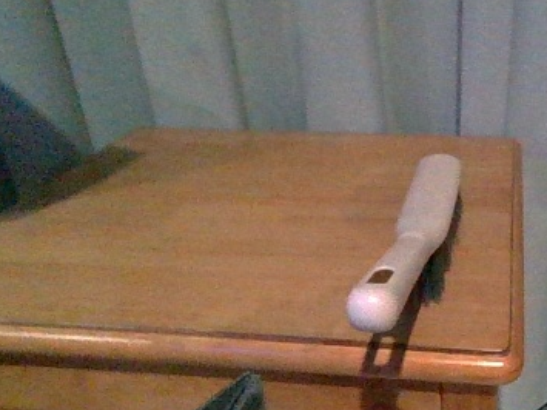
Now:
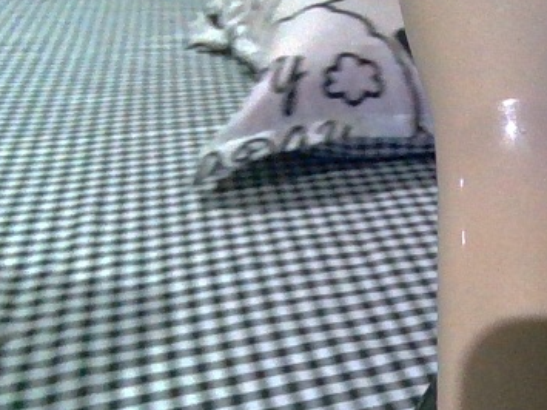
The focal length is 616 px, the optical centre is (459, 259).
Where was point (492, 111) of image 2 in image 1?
moved
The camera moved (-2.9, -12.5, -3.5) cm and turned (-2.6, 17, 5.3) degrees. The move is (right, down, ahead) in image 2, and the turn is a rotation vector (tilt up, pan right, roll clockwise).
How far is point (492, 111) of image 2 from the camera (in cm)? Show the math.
In image 1: it moved, so can't triangulate
Estimated depth ~ 8.8 cm
